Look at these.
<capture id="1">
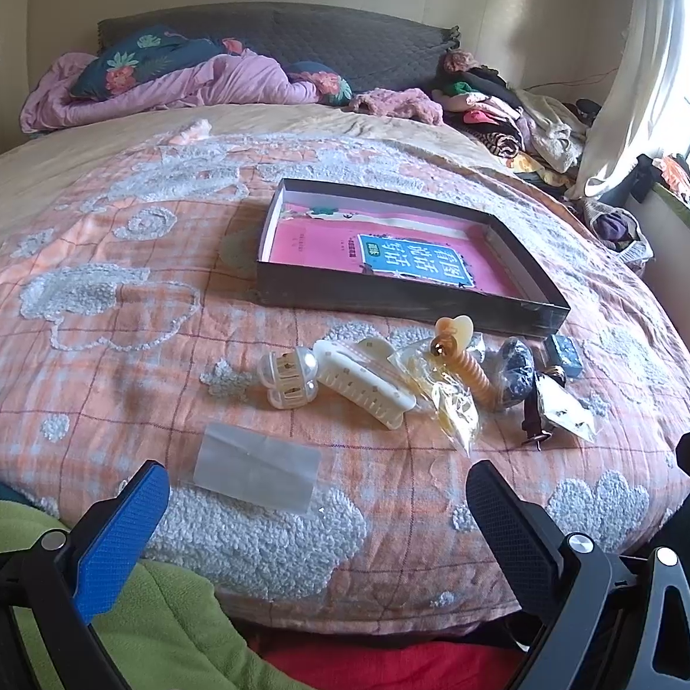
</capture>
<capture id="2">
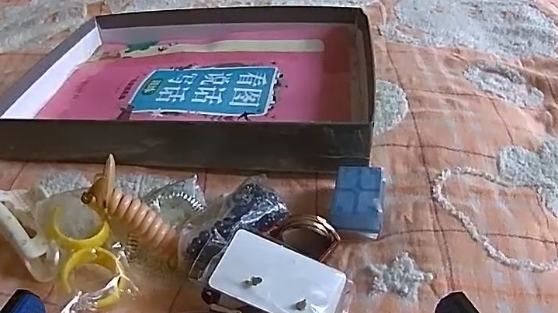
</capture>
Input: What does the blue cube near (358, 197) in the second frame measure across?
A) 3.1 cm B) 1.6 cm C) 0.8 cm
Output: A
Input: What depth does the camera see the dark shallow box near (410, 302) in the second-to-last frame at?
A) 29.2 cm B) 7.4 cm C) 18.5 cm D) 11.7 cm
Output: A
